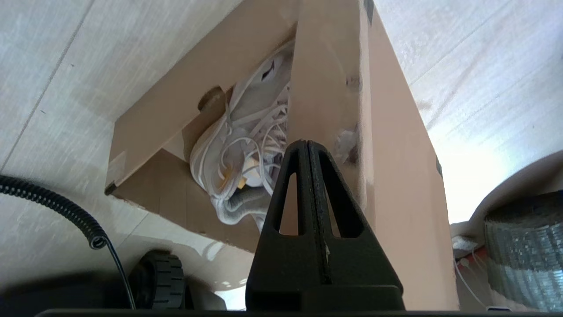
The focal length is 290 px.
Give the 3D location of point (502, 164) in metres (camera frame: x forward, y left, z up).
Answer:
(0.675, -0.530, -0.005)

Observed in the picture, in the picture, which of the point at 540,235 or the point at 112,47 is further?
the point at 540,235

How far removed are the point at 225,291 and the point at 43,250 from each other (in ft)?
1.35

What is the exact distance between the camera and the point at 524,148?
25.68 inches

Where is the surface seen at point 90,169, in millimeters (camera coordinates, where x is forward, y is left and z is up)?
(404, 271, -11)

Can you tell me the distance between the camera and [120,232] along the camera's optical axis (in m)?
0.51

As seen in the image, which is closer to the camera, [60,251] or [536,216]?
[60,251]

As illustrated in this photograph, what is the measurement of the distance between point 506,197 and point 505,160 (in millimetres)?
219

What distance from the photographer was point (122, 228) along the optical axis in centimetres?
50.4

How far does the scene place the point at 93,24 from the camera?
11.80 inches

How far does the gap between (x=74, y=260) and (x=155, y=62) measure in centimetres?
41.5

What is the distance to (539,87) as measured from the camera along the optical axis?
51.4 centimetres

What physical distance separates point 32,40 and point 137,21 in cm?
10.4

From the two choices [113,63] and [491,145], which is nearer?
[113,63]

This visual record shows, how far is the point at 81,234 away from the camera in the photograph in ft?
1.58

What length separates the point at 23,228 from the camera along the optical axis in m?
0.44

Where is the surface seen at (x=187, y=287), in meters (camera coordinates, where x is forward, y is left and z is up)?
(0.643, 0.212, -0.283)

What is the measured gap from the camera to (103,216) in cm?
46.9

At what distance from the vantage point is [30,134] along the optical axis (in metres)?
0.35

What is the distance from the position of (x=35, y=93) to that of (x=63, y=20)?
9.3 cm

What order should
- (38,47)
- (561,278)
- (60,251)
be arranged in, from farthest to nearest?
(561,278) > (60,251) > (38,47)

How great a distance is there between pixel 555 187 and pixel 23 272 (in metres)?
1.28

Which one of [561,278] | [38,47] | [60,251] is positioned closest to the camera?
[38,47]
